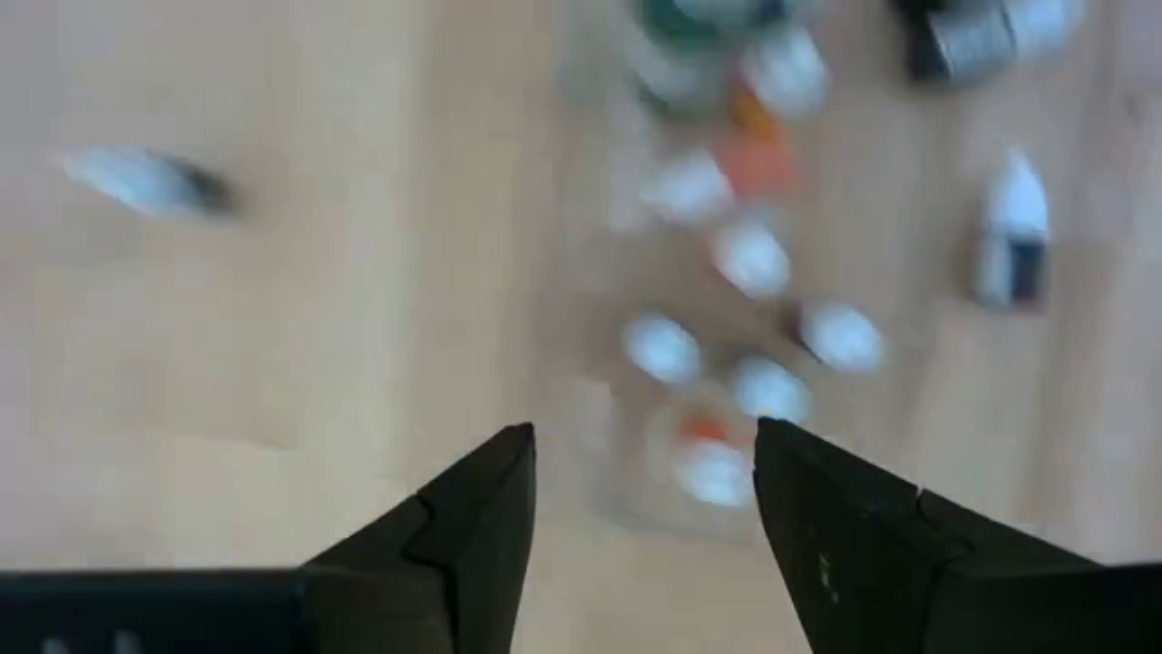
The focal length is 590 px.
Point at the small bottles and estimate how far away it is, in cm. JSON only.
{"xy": [748, 258], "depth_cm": 20.7}
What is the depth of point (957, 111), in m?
0.196
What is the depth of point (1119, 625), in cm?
4.1
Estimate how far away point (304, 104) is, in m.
0.209
